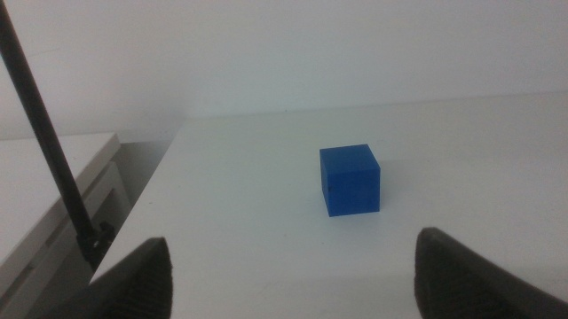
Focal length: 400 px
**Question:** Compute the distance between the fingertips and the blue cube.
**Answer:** approximately 26 cm

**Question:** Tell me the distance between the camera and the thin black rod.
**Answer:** approximately 44 cm

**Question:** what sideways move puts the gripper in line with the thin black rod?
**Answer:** left: 26 cm

